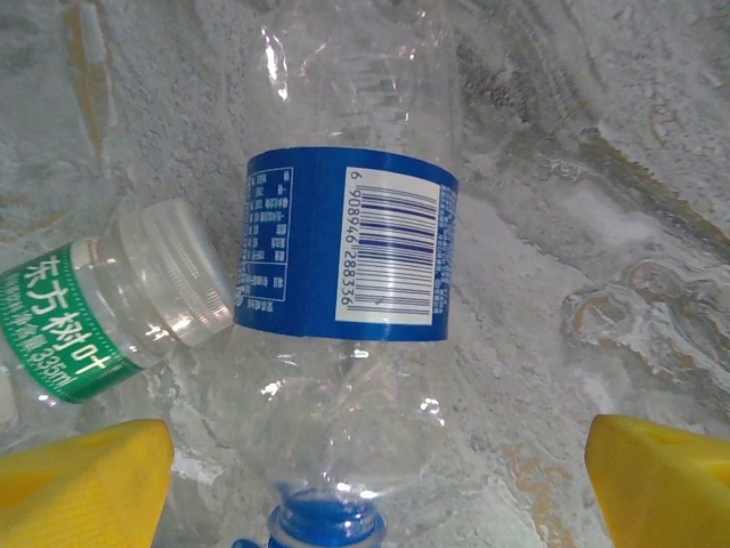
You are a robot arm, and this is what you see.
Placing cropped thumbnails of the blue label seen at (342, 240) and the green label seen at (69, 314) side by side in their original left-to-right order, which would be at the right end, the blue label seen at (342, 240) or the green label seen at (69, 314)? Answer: the blue label
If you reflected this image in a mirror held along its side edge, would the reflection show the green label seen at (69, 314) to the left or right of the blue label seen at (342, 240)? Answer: right
